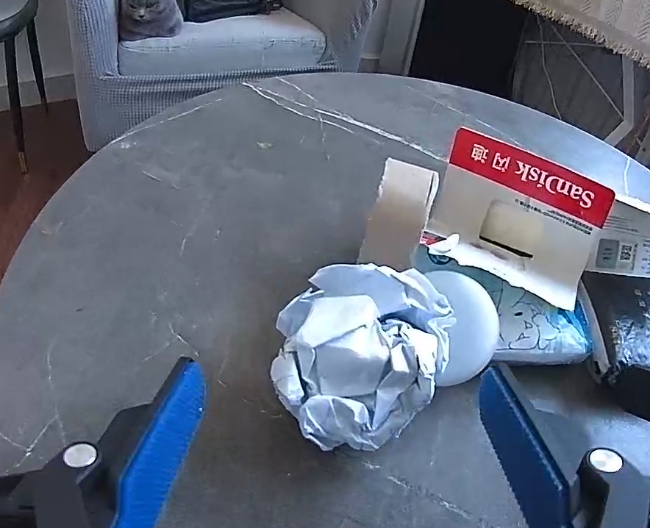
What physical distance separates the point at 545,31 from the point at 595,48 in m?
0.25

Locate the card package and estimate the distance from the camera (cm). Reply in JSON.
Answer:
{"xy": [527, 218], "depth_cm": 18.1}

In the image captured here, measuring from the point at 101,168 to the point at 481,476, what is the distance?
0.747 feet

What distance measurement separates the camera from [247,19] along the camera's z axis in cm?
97.6

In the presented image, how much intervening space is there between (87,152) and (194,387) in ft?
4.10

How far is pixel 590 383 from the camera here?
0.520 ft

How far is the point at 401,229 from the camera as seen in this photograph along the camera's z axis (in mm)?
152

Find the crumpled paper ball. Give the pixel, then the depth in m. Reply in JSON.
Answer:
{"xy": [362, 357], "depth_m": 0.110}

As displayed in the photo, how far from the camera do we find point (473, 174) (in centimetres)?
18.9

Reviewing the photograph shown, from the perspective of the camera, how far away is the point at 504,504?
121 mm

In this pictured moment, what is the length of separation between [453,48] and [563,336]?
1.53m

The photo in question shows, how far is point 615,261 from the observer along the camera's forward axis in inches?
7.58

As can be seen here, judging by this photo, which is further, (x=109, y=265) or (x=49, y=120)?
(x=49, y=120)

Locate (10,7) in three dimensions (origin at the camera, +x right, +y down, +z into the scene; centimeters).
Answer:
(-84.7, -66.9, 83.9)

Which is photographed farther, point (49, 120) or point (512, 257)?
point (49, 120)

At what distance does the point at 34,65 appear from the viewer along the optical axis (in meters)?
1.15

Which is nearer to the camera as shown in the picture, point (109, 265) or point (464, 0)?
point (109, 265)

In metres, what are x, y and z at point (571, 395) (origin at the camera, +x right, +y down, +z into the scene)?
(0.097, 0.053, 0.154)

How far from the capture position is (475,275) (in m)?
0.17
